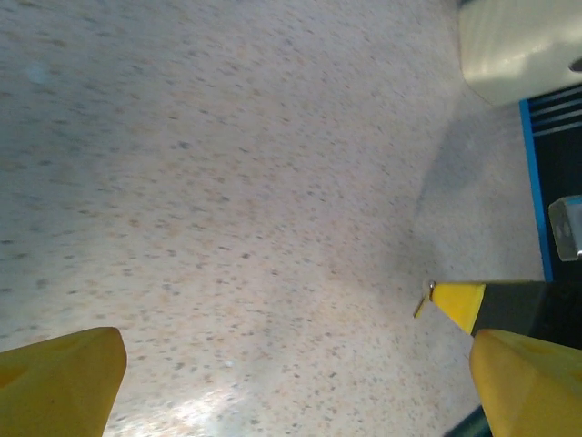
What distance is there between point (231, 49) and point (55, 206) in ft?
0.466

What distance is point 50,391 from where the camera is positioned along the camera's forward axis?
0.222ft

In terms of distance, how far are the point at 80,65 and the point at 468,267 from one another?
0.401m

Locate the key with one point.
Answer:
[425,299]

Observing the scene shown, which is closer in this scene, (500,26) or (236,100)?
(236,100)

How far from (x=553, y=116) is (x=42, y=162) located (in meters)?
0.728

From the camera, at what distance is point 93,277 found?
0.165m

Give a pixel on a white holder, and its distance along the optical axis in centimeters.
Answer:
[517, 45], 39.6 centimeters

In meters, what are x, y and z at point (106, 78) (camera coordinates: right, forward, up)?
(-0.093, 0.178, 0.071)

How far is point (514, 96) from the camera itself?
0.466 meters

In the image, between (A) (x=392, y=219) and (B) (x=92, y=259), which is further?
(A) (x=392, y=219)

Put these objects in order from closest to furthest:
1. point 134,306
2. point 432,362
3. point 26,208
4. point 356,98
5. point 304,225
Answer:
point 26,208 → point 134,306 → point 304,225 → point 356,98 → point 432,362

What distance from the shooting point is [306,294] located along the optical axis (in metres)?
0.244

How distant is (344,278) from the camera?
0.884 feet

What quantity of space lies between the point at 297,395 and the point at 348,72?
25.5 cm

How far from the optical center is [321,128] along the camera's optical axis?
0.273 m

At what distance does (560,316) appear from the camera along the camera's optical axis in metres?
0.215

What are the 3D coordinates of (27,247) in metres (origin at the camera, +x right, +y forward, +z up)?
(-0.113, 0.150, -0.013)

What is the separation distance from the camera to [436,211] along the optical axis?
0.367 meters
